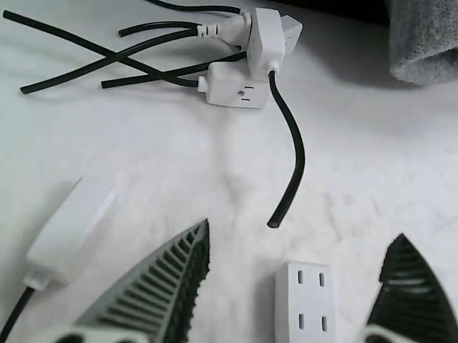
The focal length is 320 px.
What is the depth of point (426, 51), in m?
0.25
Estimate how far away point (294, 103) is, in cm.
27.5
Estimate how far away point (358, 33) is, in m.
0.36
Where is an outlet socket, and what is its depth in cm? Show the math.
Pixel: (304, 308)
Opposite edges: (275, 302), (334, 302)
Size in pixels = 334 − 275 = 59 px
Real size ≈ 3.1 cm
Depth = focal length × real size ÷ size in pixels = 320 × 3.1 ÷ 59 = 16.8 cm
